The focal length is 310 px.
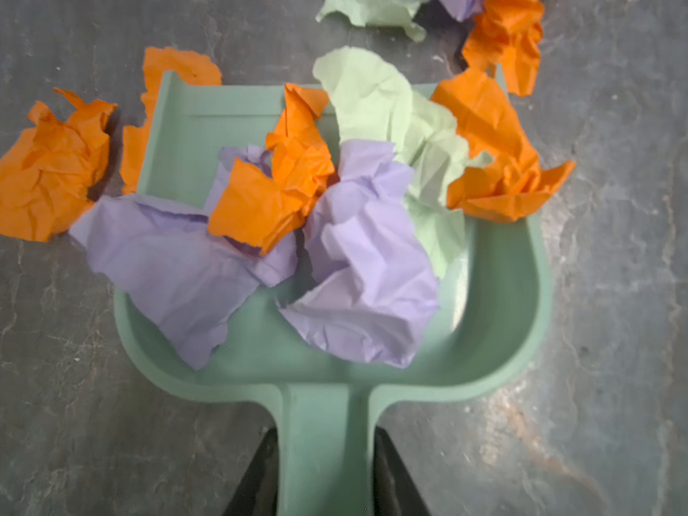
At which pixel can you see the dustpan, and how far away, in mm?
(531,280), 100 mm

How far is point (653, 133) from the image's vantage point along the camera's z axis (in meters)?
0.14

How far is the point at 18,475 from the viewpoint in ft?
0.46

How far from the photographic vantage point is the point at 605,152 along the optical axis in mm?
140

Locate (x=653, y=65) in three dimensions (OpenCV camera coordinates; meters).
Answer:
(0.133, -0.078, 0.143)

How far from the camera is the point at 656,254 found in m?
0.13

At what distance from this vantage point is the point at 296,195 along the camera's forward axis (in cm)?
10.1

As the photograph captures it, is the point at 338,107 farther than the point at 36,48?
No

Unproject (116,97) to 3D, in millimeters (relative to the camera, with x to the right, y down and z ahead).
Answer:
(-125, -83, 166)

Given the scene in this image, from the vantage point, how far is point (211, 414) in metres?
0.14

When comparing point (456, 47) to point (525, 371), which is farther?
point (456, 47)

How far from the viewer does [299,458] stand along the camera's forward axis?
0.268ft

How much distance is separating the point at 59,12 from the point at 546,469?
33.1 centimetres

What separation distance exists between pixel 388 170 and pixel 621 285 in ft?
0.35

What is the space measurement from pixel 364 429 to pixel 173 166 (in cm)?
11.9

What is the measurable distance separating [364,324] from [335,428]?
28mm

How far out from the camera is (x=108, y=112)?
0.15 m

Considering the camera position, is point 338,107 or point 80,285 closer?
point 338,107
